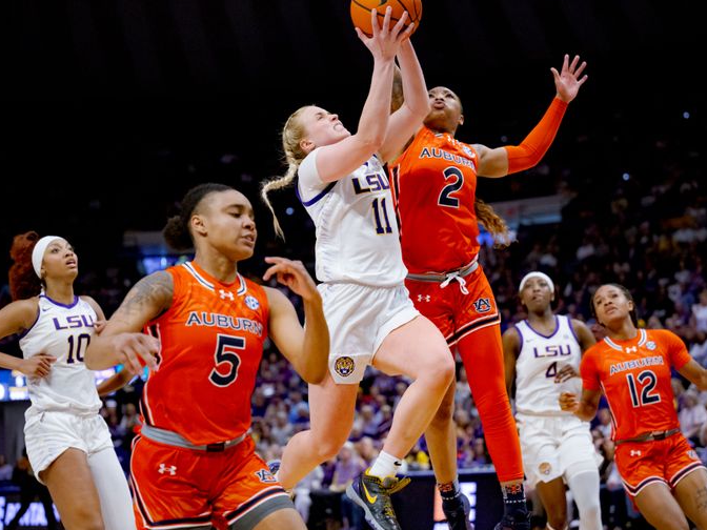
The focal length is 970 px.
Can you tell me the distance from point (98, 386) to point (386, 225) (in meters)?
2.41

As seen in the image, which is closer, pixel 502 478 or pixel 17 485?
pixel 502 478

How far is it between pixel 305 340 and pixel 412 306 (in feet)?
3.93

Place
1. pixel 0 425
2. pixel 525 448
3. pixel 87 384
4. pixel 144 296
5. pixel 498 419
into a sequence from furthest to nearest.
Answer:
pixel 0 425 > pixel 525 448 > pixel 87 384 > pixel 498 419 > pixel 144 296

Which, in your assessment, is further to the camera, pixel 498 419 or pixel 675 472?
pixel 675 472

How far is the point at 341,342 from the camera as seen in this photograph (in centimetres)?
504

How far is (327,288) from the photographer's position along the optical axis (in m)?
5.17

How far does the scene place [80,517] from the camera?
5.52 m

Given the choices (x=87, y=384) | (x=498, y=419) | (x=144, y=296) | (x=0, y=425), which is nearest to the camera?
(x=144, y=296)

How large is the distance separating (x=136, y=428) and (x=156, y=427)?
0.17 meters

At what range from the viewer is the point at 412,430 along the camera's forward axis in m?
4.93

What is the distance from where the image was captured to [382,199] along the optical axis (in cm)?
520

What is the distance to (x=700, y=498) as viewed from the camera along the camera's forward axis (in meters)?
6.81

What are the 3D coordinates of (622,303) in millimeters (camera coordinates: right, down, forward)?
(2095, 299, 7518)

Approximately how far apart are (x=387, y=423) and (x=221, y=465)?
1025cm

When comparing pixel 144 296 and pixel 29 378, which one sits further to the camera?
pixel 29 378

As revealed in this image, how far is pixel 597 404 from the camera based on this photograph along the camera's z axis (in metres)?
7.74

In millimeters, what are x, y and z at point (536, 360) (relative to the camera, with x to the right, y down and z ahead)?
(1631, 850, 8624)

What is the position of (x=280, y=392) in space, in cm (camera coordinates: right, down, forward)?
(-130, 228, 1726)

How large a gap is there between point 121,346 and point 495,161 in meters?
3.27

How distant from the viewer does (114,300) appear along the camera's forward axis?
2135 cm

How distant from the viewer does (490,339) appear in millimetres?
5543

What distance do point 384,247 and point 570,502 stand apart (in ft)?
24.0
